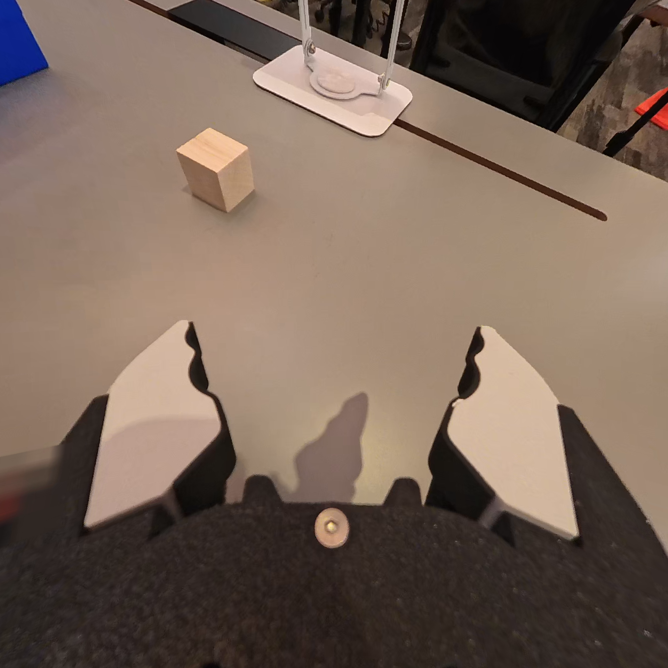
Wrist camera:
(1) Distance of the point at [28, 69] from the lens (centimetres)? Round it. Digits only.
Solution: 37
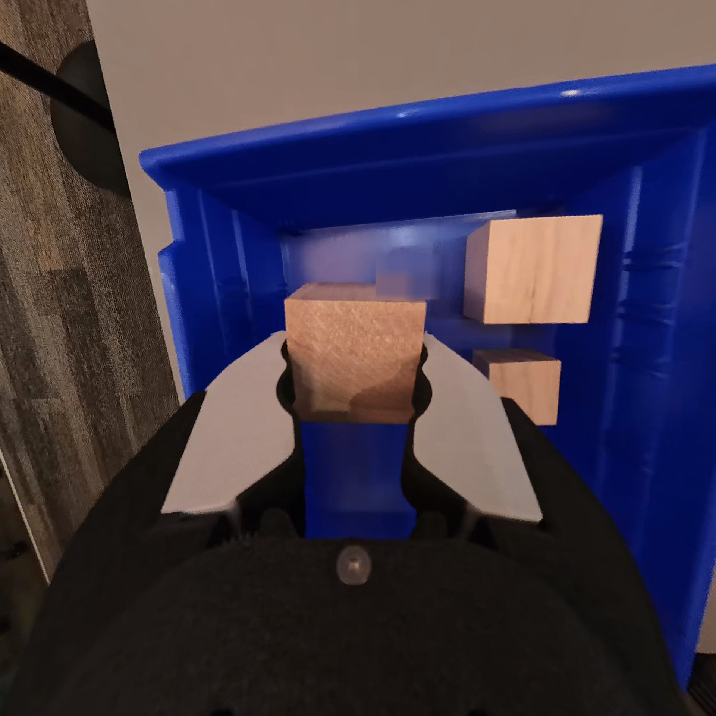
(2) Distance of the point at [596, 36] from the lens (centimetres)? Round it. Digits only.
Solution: 17
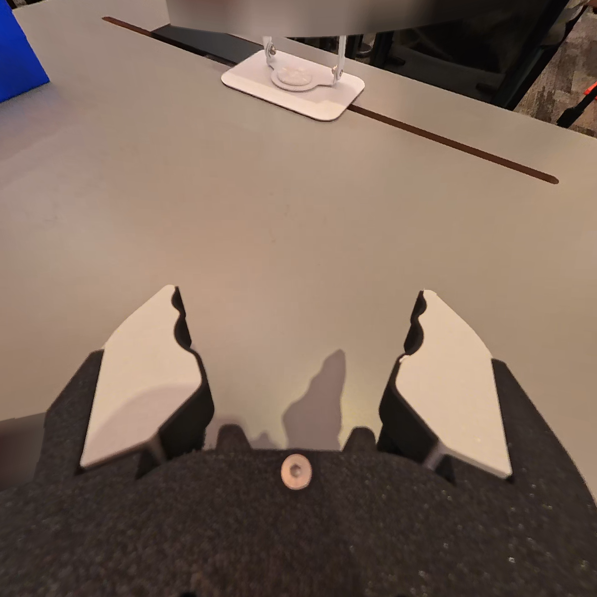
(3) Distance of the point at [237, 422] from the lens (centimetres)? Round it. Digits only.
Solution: 20
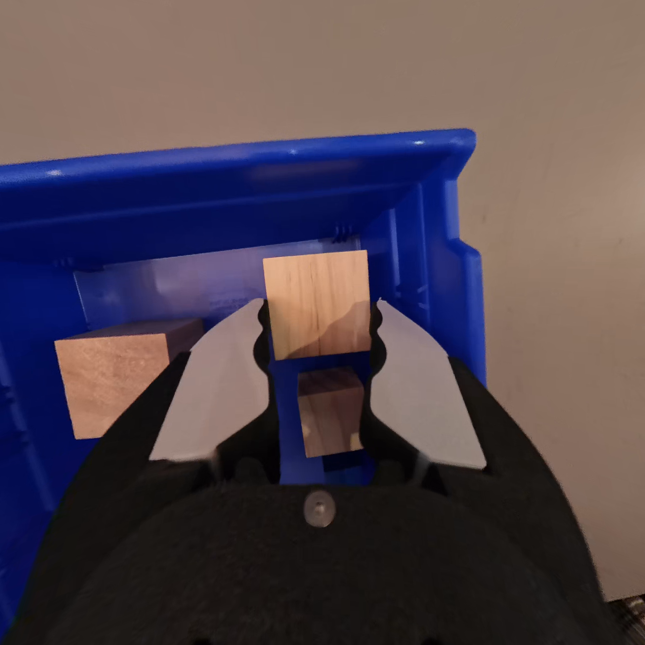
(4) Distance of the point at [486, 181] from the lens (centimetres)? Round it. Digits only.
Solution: 18
